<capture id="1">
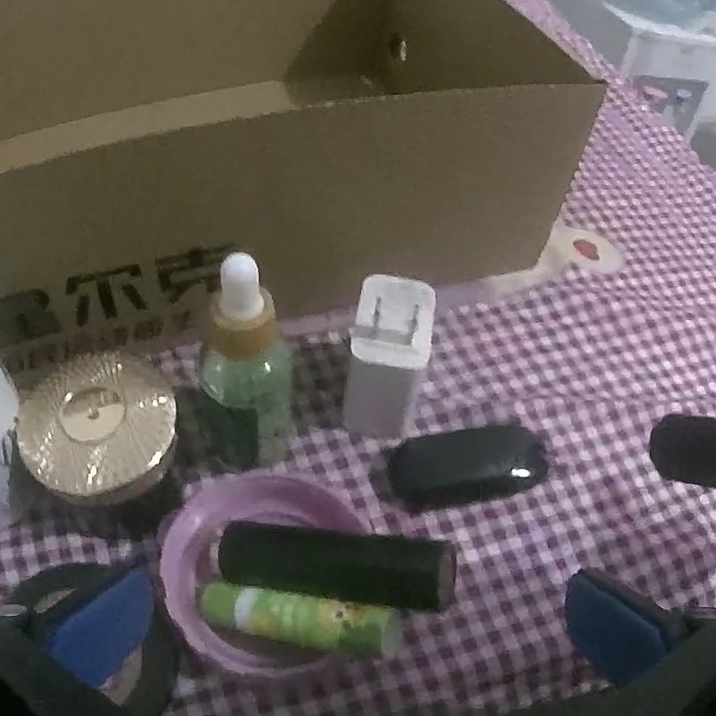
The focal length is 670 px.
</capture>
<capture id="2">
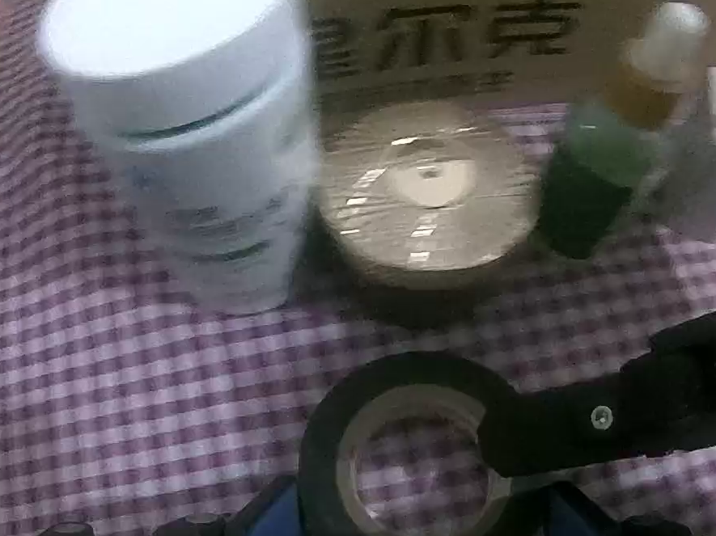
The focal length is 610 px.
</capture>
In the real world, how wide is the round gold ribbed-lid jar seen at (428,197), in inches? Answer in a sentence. It measures about 2.2 in.
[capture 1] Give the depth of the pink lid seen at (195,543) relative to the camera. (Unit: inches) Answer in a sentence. Its depth is about 8.3 in.
